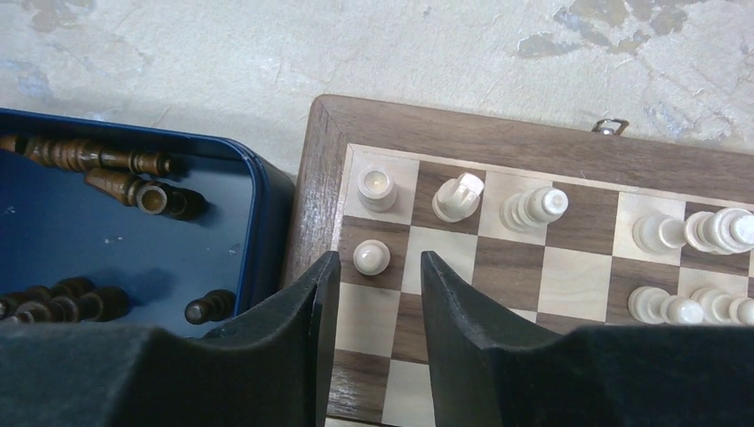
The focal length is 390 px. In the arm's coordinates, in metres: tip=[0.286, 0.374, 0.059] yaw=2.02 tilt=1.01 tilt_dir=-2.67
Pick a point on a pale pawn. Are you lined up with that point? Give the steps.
Pale pawn: pixel (655, 309)
Where the gripper would land if it went straight down: (382, 259)
Error right in the image ≈ 0.115 m
Error up in the image ≈ -0.021 m
Image right, in the arm's axes = (cos(yaw), sin(yaw)) = (cos(2.02), sin(2.02)) = (-0.434, 0.901)
Image up, in the arm's axes = (-sin(yaw), cos(yaw)) = (-0.901, -0.434)
Move = error right × image right + error up × image up = 0.115 × (-0.434, 0.901) + (-0.021) × (-0.901, -0.434) = (-0.031, 0.113) m
New position = tip + move = (0.286, 0.374) + (-0.031, 0.113) = (0.255, 0.487) m
Distance to move = √((-0.031)² + 0.113²) = 0.117 m
Lined up (within 0.02 m)? 0.117 ≥ 0.02, so no
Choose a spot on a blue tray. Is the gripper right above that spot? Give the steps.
Blue tray: pixel (71, 233)
Where the gripper would land if it went straight down: (382, 259)
Error right in the image ≈ -0.163 m
Error up in the image ≈ 0.013 m
Image right, in the arm's axes = (cos(yaw), sin(yaw)) = (cos(2.02), sin(2.02)) = (-0.434, 0.901)
Image up, in the arm's axes = (-sin(yaw), cos(yaw)) = (-0.901, -0.434)
Move = error right × image right + error up × image up = -0.163 × (-0.434, 0.901) + 0.013 × (-0.901, -0.434) = (0.059, -0.153) m
New position = tip + move = (0.286, 0.374) + (0.059, -0.153) = (0.345, 0.221) m
Distance to move = √(0.059² + (-0.153)²) = 0.164 m
Lined up (within 0.02 m)? 0.164 ≥ 0.02, so no
